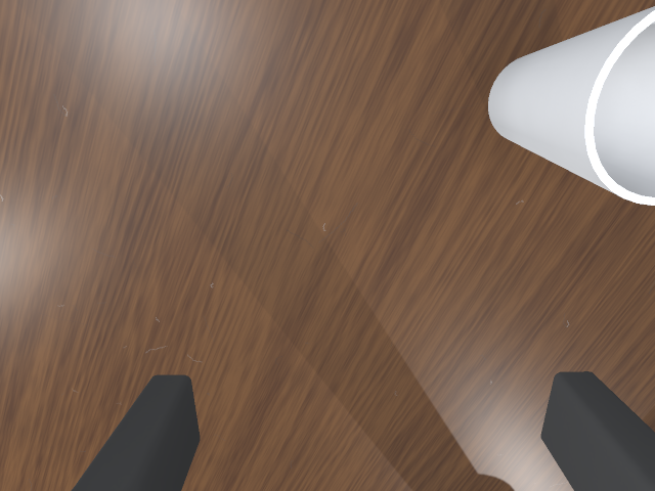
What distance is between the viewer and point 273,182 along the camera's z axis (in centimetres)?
24.9

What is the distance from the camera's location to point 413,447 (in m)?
0.330

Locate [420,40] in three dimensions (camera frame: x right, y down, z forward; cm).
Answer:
(5.1, -11.3, 22.4)

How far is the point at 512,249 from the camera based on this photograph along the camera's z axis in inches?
10.65

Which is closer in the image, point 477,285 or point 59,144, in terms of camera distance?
point 59,144

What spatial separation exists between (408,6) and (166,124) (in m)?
0.149

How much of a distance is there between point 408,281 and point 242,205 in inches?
4.78

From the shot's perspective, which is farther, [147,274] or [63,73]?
[147,274]

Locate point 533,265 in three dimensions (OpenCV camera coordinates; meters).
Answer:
(0.139, 0.013, 0.275)

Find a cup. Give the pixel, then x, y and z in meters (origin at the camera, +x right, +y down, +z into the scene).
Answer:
(565, 100), at (0.088, -0.054, 0.151)

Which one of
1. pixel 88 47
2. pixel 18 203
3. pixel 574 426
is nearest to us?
pixel 574 426

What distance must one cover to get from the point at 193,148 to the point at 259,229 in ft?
0.203

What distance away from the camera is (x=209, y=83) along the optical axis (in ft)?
0.747

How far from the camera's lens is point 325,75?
0.228 metres

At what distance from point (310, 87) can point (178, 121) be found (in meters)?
0.078

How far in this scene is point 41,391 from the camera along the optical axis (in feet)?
0.973

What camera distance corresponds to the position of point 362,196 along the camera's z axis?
25.4 cm

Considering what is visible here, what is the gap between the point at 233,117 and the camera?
235 mm
